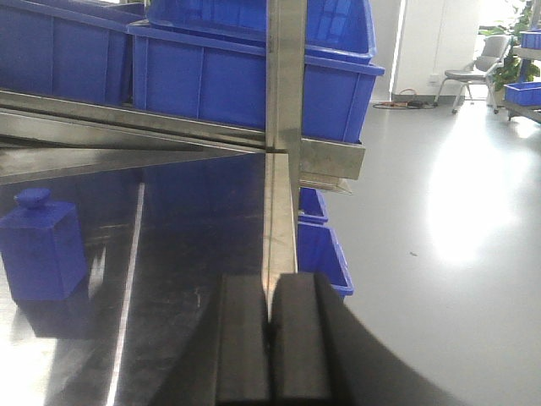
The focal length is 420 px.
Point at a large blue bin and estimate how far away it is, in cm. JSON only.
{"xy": [196, 76], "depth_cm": 78.5}
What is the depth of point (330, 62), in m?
0.757
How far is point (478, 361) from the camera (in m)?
1.336
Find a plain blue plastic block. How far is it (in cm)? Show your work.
Pixel: (42, 249)
Edges: (31, 189), (51, 300)
Span in the image = √((51 − 31)² + (300 − 189)²) = 113 px
Physical span ≈ 9.2 cm
Depth = focal length × physical span ÷ span in the image = 420 × 9.2 ÷ 113 = 34.2 cm
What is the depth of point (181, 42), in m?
0.761
